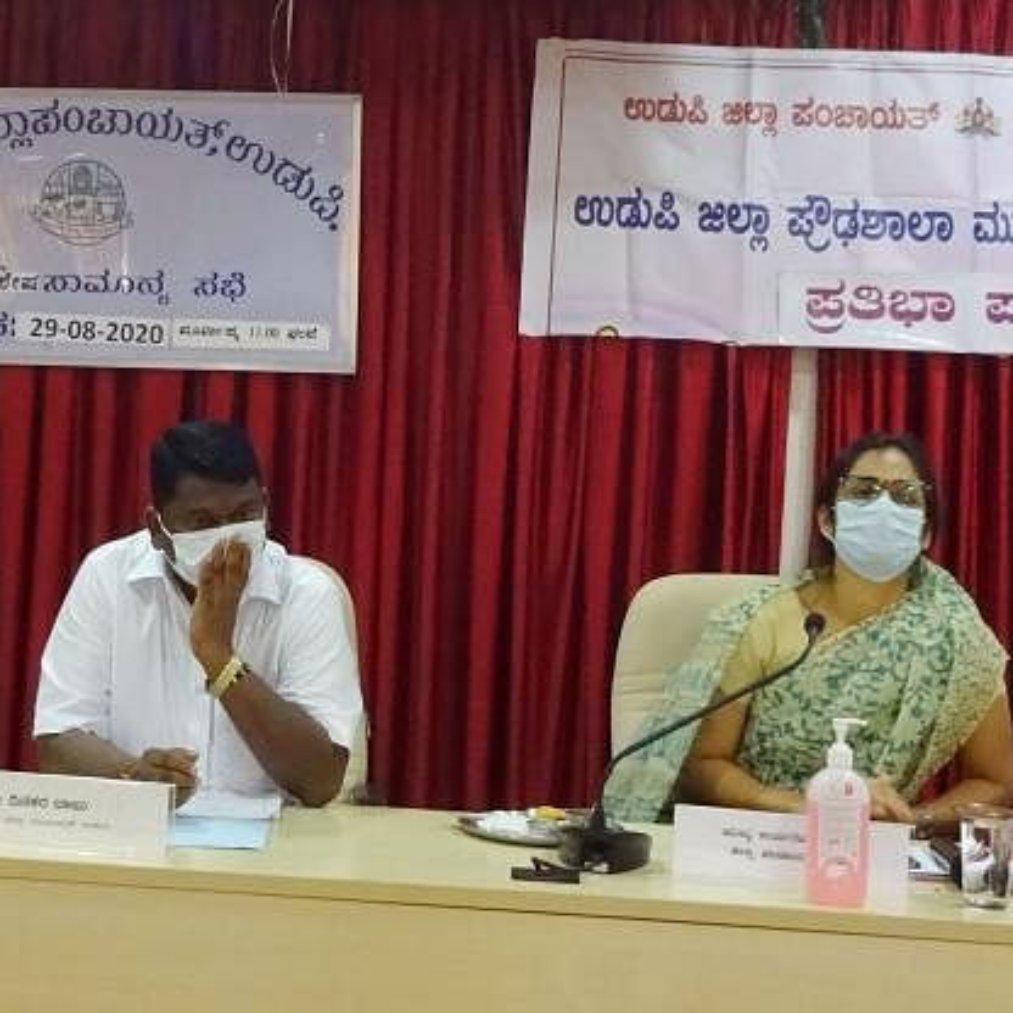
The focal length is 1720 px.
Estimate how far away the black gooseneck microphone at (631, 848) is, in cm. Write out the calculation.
Opposite edges: (807, 613), (599, 873)
Real size parallel to the image plane ≈ 33.0 cm
Size in the image = √((807 - 599)² + (873 - 613)²) = 333 px
Distance = focal length · real size / size in the image = 1720 · 33.0 / 333 = 170.5 cm
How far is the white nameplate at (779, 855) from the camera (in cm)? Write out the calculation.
Opposite edges: (669, 843), (910, 866)
Real size parallel to the image plane ≈ 23.4 cm
Size in the image = √((910 - 669)² + (866 - 843)²) = 242 px
Distance = focal length · real size / size in the image = 1720 · 23.4 / 242 = 166.3 cm
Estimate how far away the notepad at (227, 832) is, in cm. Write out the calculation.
Opposite edges: (170, 830), (270, 835)
Real size parallel to the image plane ≈ 10.3 cm
Size in the image = √((270 - 170)² + (835 - 830)²) = 100 px
Distance = focal length · real size / size in the image = 1720 · 10.3 / 100 = 177.2 cm
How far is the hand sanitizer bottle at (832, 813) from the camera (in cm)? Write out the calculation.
Opposite edges: (837, 718), (837, 908)
Real size parallel to the image plane ≈ 17.5 cm
Size in the image = 908 - 718 = 190 px
Distance = focal length · real size / size in the image = 1720 · 17.5 / 190 = 158.4 cm
